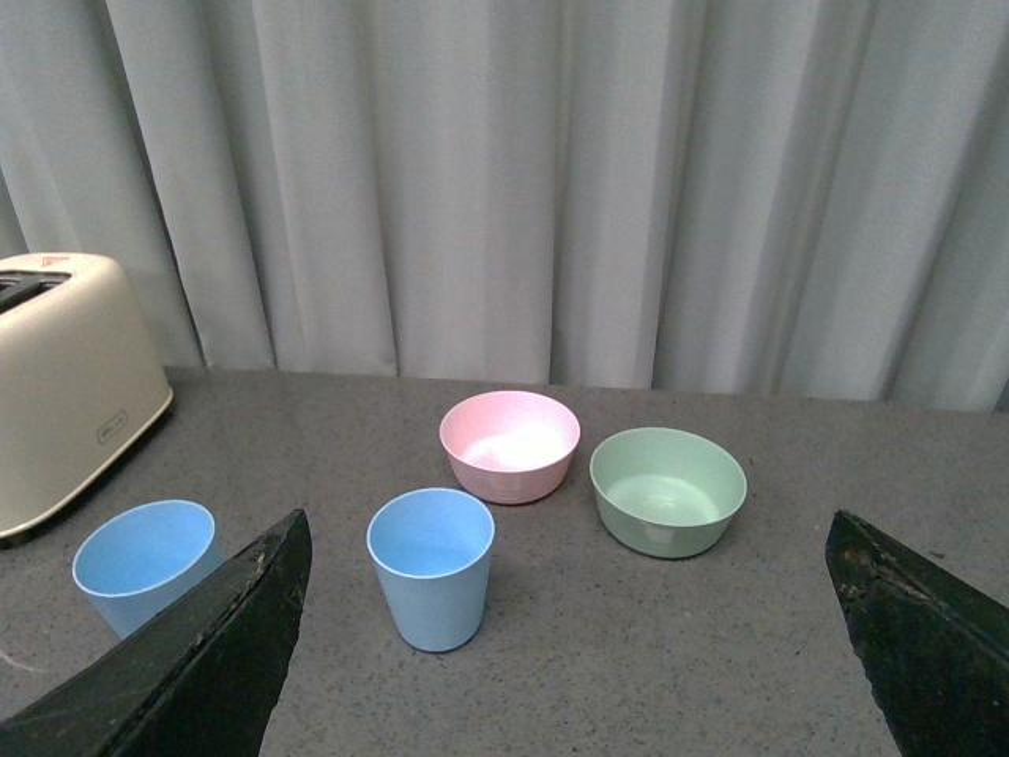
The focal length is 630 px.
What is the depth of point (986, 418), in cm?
63.4
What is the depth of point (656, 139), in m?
0.55
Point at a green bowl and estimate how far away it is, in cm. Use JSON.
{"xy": [670, 489], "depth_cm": 53.4}
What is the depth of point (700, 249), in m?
0.64
